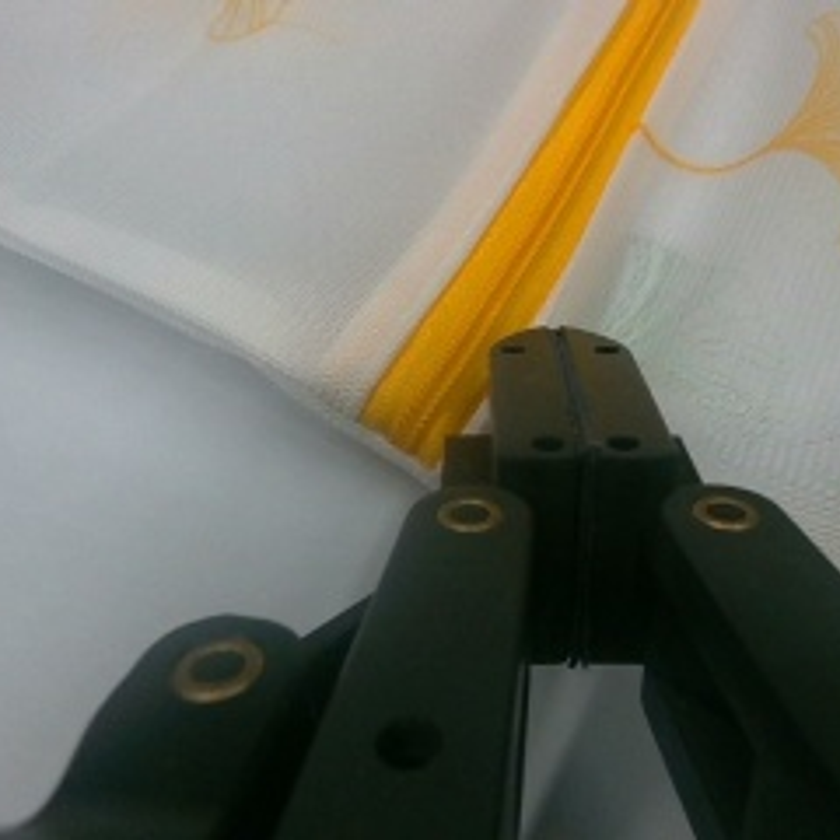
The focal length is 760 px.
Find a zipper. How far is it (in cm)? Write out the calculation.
Location: (551, 225)
Opposite edges: (509, 198), (577, 243)
Size in the image = sqrt((577 - 509)^2 + (243 - 198)^2) = 82 px
True size: about 1.3 cm
Depth = focal length * true size / size in the image = 760 * 1.3 / 82 = 12.0 cm
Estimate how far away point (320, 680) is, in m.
0.06
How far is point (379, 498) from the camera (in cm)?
10.7
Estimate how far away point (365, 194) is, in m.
0.12
